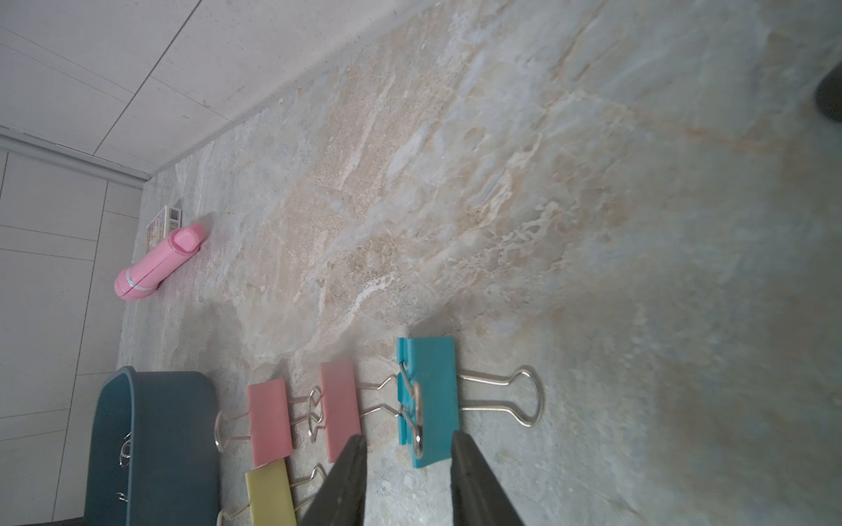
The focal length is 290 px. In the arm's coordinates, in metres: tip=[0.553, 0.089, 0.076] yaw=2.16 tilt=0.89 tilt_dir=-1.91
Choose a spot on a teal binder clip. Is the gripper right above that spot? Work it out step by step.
Teal binder clip: at (428, 393)
Where the gripper would land: (476, 416)
Gap right in the image ≈ -0.013 m
Gap up in the image ≈ 0.011 m
Image right, in the arm's axes = (cos(yaw), sin(yaw)) = (cos(2.16), sin(2.16)) = (-0.556, 0.831)
Image up, in the arm's axes = (-sin(yaw), cos(yaw)) = (-0.831, -0.556)
Move = gap right × image right + gap up × image up = -0.013 × (-0.556, 0.831) + 0.011 × (-0.831, -0.556) = (-0.002, -0.017) m
New position = tip + move = (0.553, 0.089) + (-0.002, -0.017) = (0.551, 0.072) m
Length of the move = √((-0.002)² + (-0.017)²) = 0.017 m
Lined up (within 0.02 m)? 0.017 < 0.02, so yes
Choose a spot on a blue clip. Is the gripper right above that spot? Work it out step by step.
Blue clip: at (425, 355)
Where the gripper would land: (476, 416)
Gap right in the image ≈ -0.014 m
Gap up in the image ≈ 0.026 m
Image right, in the arm's axes = (cos(yaw), sin(yaw)) = (cos(2.16), sin(2.16)) = (-0.556, 0.831)
Image up, in the arm's axes = (-sin(yaw), cos(yaw)) = (-0.831, -0.556)
Move = gap right × image right + gap up × image up = -0.014 × (-0.556, 0.831) + 0.026 × (-0.831, -0.556) = (-0.014, -0.026) m
New position = tip + move = (0.553, 0.089) + (-0.014, -0.026) = (0.539, 0.063) m
Length of the move = √((-0.014)² + (-0.026)²) = 0.030 m
Lined up (within 0.02 m)? 0.030 ≥ 0.02, so no
